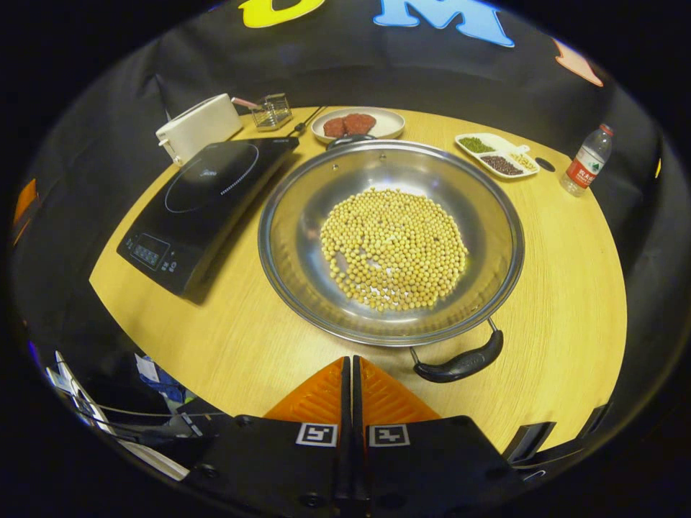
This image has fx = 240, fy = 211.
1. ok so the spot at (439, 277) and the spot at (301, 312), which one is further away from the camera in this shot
The spot at (439, 277), by depth.
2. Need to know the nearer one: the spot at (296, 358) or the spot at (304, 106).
Pretty sure it's the spot at (296, 358).
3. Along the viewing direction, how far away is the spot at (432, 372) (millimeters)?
134 mm or so.
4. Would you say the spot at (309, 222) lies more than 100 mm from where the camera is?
yes
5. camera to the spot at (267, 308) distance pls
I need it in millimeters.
The depth is 250 mm.
